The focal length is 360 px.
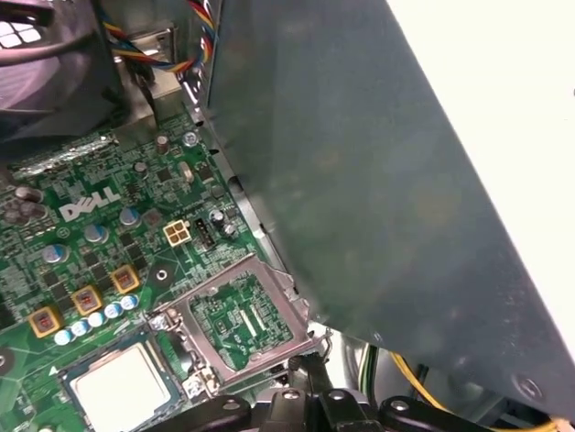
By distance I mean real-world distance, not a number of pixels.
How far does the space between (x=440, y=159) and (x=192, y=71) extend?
0.501 ft

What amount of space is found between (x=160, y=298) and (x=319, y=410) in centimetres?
10.3

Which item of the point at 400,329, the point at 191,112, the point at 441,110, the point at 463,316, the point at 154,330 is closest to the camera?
the point at 441,110

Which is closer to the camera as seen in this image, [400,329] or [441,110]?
[441,110]

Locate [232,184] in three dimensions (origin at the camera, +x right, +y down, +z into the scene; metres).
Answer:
(-0.031, -0.017, 0.203)

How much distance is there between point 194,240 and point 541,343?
0.15 metres

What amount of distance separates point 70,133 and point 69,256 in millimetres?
69

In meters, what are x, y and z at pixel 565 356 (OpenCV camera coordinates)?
(0.048, 0.024, 0.062)

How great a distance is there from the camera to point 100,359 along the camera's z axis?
0.527ft

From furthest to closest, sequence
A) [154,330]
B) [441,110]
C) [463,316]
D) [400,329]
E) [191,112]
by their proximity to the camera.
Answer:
[191,112] > [154,330] > [400,329] > [463,316] > [441,110]

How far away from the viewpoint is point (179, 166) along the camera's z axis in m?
0.19

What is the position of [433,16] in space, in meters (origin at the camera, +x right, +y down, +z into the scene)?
(0.025, -0.034, 0.062)

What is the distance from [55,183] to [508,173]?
0.605 ft

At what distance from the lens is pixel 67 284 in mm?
166

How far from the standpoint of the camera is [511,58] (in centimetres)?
6.6

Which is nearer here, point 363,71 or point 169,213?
point 363,71

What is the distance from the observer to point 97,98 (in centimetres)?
11.7

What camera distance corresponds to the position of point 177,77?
0.17 meters

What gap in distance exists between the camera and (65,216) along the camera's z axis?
17.0cm

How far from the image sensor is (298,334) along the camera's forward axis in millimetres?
193

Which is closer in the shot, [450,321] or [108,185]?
[450,321]

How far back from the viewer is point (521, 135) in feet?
0.21

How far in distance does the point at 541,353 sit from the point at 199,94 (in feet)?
0.59
